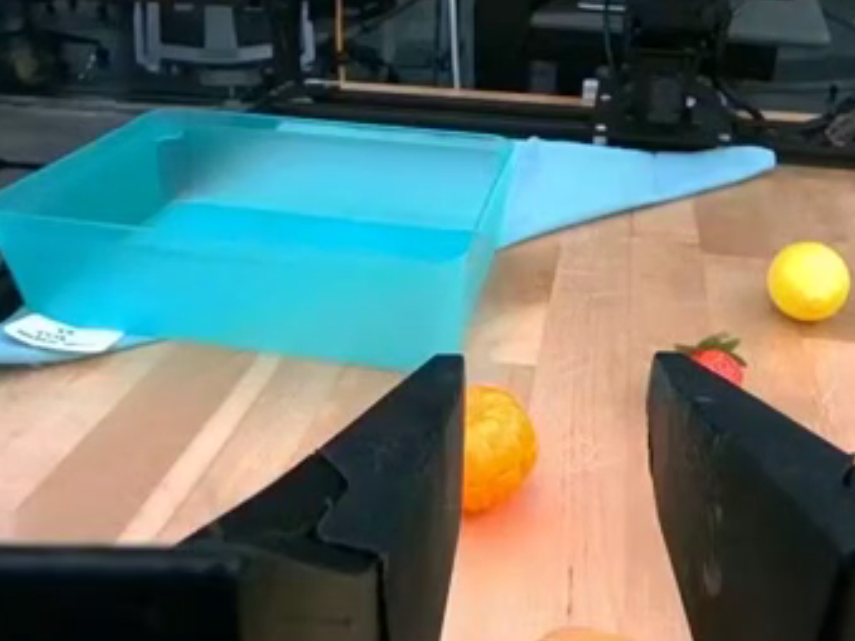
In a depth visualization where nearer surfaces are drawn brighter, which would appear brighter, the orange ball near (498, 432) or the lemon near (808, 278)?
The orange ball

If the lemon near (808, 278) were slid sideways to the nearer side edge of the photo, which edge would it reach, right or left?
Right

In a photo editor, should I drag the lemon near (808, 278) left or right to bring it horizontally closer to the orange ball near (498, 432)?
Left

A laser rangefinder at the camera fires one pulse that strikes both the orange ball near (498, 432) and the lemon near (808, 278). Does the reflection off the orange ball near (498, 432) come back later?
No

